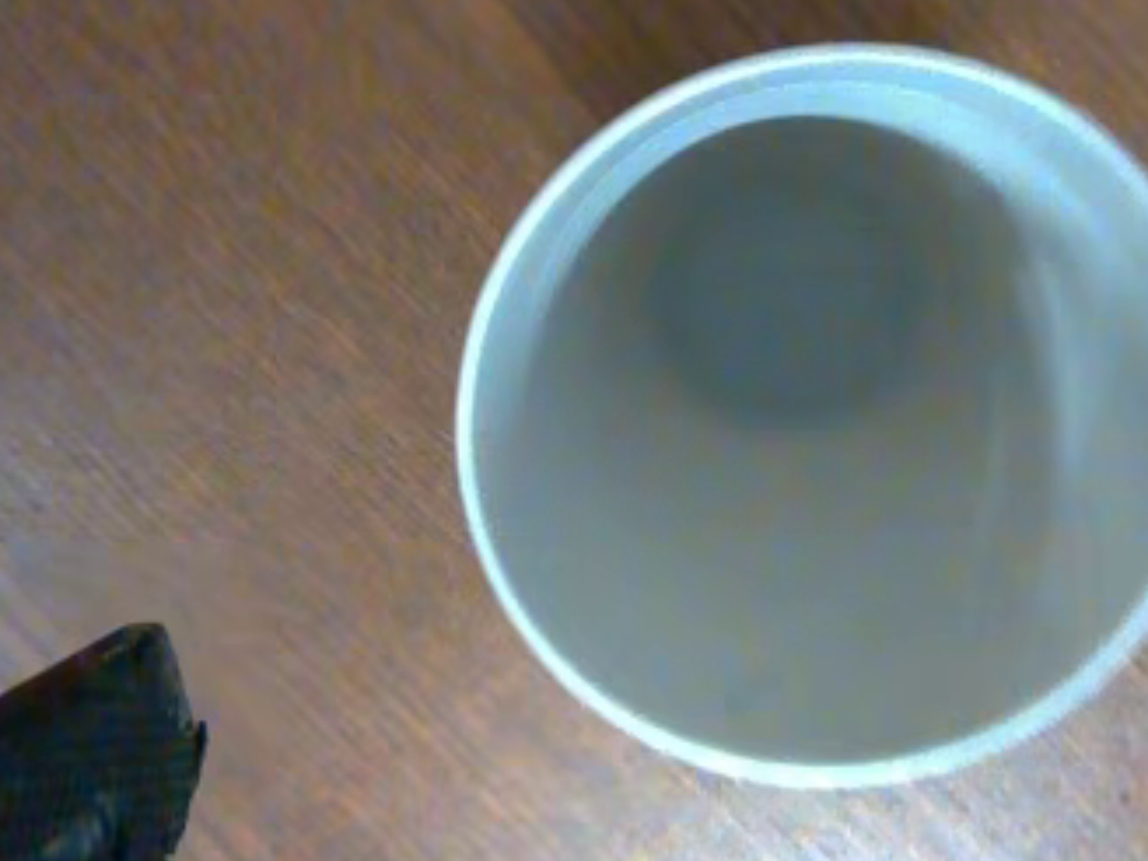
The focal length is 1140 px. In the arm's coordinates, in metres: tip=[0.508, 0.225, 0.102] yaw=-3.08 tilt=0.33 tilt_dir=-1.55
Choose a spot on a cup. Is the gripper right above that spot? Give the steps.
Cup: at (845, 369)
Spot straight below the gripper: (715, 398)
Gap right in the image ≈ 0.023 m
Gap up in the image ≈ 0.005 m
Image right, in the arm's axes = (cos(yaw), sin(yaw)) = (cos(-3.08), sin(-3.08)) = (-0.998, -0.062)
Image up, in the arm's axes = (-sin(yaw), cos(yaw)) = (0.062, -0.998)
Move = gap right × image right + gap up × image up = 0.023 × (-0.998, -0.062) + 0.005 × (0.062, -0.998) = (-0.023, -0.006) m
Goal = tip + move = (0.508, 0.225) + (-0.023, -0.006) = (0.485, 0.219) m
Length of the move = √((-0.023)² + (-0.006)²) = 0.024 m
Lined up (within 0.02 m)? 0.024 ≥ 0.02, so no
